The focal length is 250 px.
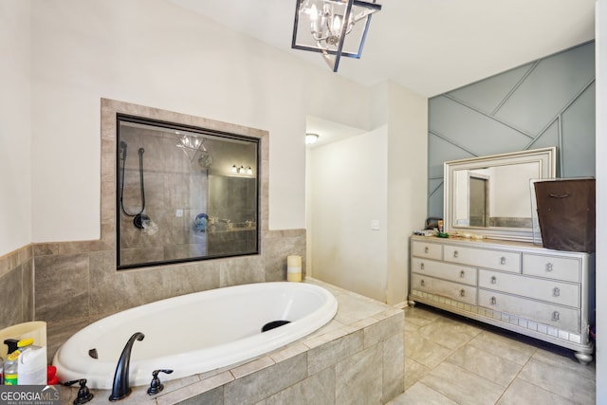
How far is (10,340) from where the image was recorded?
869 millimetres

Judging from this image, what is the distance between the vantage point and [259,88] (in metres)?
2.26

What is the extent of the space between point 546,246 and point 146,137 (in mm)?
3390

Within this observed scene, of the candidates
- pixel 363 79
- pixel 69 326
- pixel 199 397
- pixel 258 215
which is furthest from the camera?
pixel 363 79

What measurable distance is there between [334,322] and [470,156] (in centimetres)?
275

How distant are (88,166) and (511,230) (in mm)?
3810

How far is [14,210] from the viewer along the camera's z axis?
1218 mm

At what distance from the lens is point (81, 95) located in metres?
1.54

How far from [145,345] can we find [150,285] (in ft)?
1.35

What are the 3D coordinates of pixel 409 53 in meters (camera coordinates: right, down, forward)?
(1.05, -1.48, 2.50)

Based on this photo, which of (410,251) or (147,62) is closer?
(147,62)

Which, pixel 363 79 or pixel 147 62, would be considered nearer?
pixel 147 62

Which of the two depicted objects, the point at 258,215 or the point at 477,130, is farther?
the point at 477,130

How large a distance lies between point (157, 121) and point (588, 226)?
11.2ft

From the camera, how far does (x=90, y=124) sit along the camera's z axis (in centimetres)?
157

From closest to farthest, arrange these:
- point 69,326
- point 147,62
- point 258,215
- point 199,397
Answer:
point 199,397 < point 69,326 < point 147,62 < point 258,215

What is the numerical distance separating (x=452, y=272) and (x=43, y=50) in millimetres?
3771

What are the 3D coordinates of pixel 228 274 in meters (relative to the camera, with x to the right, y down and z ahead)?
(-0.63, 0.60, 2.10)

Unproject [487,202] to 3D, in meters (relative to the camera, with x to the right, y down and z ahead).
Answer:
(2.15, 0.00, 2.93)

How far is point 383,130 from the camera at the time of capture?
2975 mm

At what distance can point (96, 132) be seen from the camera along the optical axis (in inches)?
62.4

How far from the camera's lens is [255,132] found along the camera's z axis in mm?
2234

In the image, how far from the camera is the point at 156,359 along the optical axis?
3.42 feet
